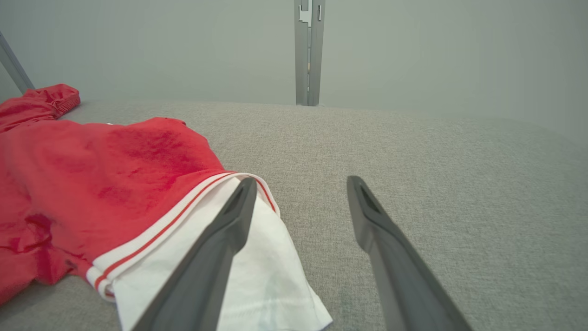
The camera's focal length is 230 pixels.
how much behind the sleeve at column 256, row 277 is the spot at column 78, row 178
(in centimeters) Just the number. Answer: 3.3
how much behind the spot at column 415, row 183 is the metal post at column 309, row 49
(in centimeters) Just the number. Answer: 40.3
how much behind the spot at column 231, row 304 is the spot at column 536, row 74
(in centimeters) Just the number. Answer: 45.3
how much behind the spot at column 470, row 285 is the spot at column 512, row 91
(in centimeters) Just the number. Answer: 46.6
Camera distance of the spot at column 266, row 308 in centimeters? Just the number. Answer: 14.0
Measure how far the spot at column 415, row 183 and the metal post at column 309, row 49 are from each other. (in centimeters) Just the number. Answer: 53.5
